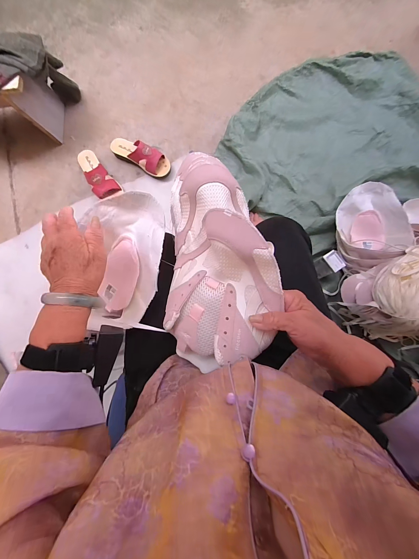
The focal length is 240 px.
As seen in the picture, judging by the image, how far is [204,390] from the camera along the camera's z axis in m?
0.24

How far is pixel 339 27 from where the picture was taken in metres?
0.90

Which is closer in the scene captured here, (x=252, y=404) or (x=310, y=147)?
(x=252, y=404)

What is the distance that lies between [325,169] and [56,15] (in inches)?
49.89

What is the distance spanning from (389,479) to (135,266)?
37.0cm

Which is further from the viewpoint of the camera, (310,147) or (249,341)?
(310,147)

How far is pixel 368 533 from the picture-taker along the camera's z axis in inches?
6.51

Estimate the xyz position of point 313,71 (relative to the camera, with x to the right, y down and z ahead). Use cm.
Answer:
(38.1, -76.3, 88.6)

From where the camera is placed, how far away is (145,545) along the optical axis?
0.530ft

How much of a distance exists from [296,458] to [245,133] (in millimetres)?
934

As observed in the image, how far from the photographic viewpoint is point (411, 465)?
248 millimetres

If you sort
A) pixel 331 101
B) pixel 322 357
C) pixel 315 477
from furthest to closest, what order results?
pixel 331 101
pixel 322 357
pixel 315 477

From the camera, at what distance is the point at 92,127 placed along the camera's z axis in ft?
2.95

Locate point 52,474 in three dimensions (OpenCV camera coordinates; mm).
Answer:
(-138, 171, 213)

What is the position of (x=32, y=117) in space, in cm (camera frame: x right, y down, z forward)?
(-57.0, -52.0, 77.7)

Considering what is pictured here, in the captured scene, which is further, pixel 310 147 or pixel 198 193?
pixel 310 147

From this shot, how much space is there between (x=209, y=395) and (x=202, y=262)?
6.47 inches

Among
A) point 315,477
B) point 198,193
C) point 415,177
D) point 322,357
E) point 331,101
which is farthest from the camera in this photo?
point 331,101

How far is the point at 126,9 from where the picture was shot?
101.0 cm

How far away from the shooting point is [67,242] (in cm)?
28.6

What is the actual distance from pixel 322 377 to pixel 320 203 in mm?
669

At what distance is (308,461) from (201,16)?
4.682 feet

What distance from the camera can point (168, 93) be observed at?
3.042ft
